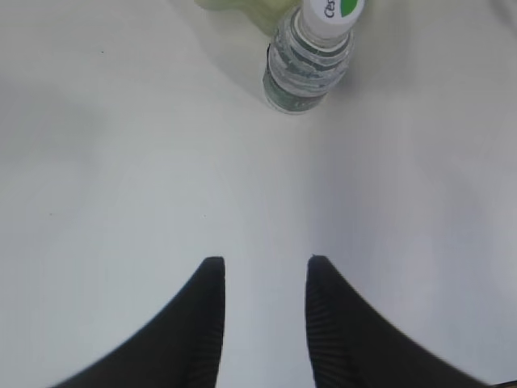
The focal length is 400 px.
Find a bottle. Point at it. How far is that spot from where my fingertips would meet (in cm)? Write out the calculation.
Where the fingertips would meet: pixel (267, 298), depth ≈ 12.0 cm
Bottle: pixel (311, 48), depth ≈ 25.2 cm
Forward = object depth - fingertip depth = 25.2 - 12.0 = 13.2 cm
Right of the fingertips ≈ 3.1 cm
Down from the fingertips ≈ -11.9 cm
Distance = √(forward² + right² + down²) = √(13.2² + 3.1² + (-11.9)²) = 18.0 cm
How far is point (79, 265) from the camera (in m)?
0.380
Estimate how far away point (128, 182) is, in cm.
38.5
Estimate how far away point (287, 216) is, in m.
0.390
